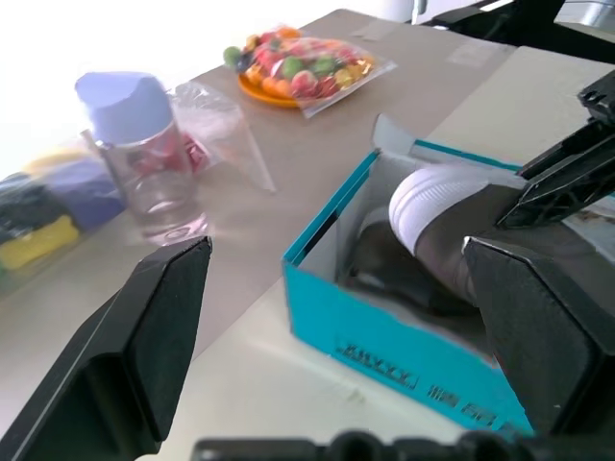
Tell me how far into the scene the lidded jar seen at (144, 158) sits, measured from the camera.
25.9 centimeters

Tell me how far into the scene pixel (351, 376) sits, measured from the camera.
24.5 centimeters

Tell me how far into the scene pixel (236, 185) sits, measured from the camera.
38.4 centimeters

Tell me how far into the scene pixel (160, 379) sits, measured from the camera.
6.9 centimeters

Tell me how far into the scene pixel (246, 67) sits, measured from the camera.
49.2 centimeters

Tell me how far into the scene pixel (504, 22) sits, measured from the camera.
89.0 centimeters

